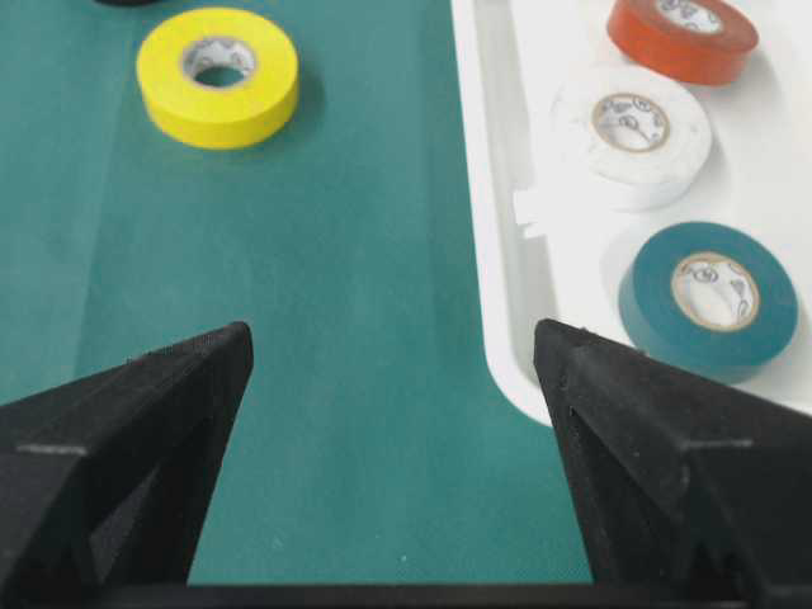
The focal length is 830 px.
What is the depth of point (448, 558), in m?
0.299
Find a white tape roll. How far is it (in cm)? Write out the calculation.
Pixel: (632, 132)
Edge pixels: (555, 138), (712, 138)
Apparent size = 712 - 555 = 157 px
Actual size ~ 7.5 cm
Depth = focal length * actual size / apparent size = 830 * 7.5 / 157 = 39.6 cm
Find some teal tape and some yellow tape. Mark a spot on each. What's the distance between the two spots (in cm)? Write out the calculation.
Teal tape: at (661, 329), depth ~ 33.5 cm
Yellow tape: at (237, 114), depth ~ 36.9 cm
Difference in the image plane ~ 20.3 cm
Depth difference = 36.9 - 33.5 = 3.4 cm
Distance = sqrt(difference in the image plane**2 + depth difference**2) = sqrt(20.3**2 + 3.4**2) = 20.6 cm
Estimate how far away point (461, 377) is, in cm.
33.5
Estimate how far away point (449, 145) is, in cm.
39.4
